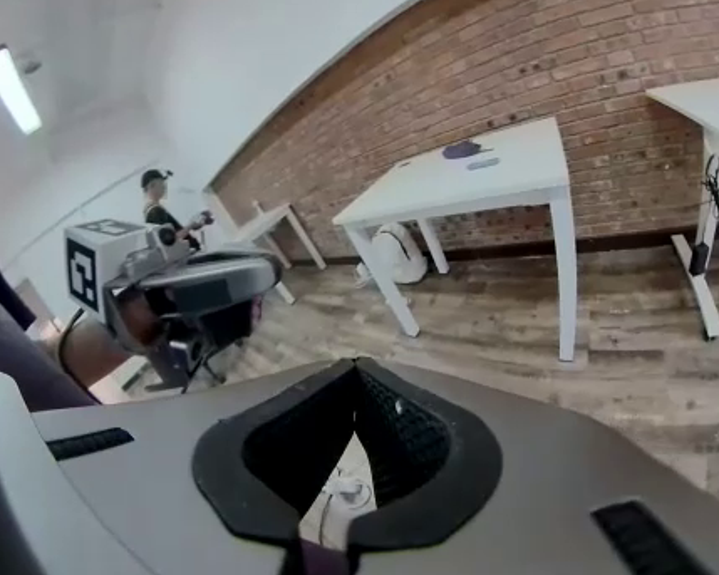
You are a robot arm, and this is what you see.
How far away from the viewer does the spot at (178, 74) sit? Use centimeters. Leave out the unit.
153.0
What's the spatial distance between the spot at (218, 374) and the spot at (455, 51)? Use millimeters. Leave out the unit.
2656
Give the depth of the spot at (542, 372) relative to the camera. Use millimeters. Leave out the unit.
867
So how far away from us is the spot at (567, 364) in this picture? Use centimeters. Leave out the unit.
82.5
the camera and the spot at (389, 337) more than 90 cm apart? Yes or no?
Yes.
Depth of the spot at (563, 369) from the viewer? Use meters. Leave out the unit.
0.821
